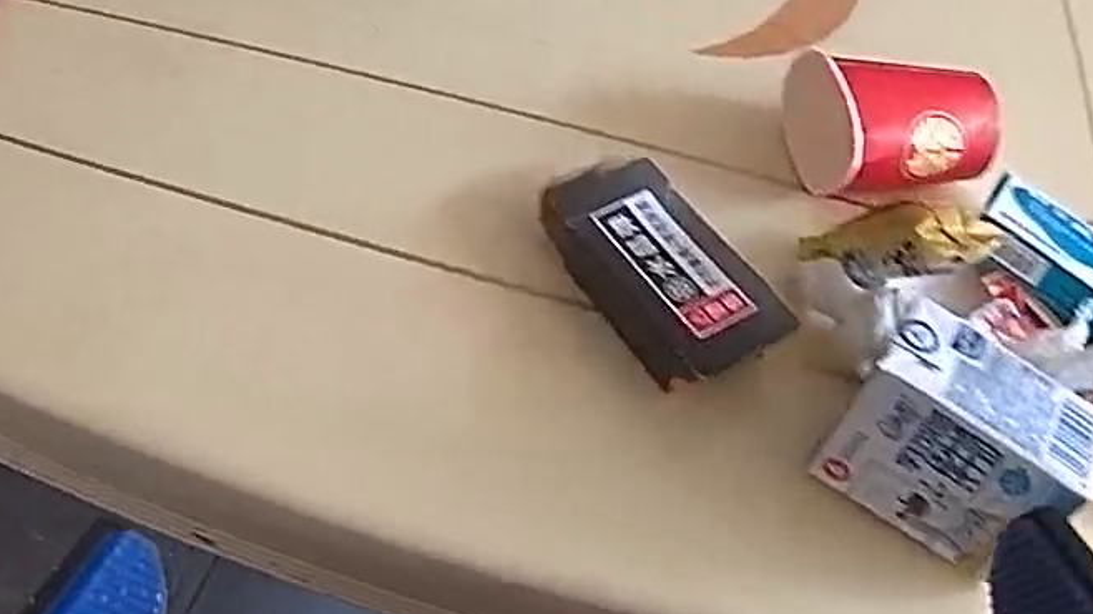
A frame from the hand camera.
What would the coordinates of the red paper cup be in the camera's reference frame (x right, y down, z forward), in cm? (13.2, -4.1, 41.4)
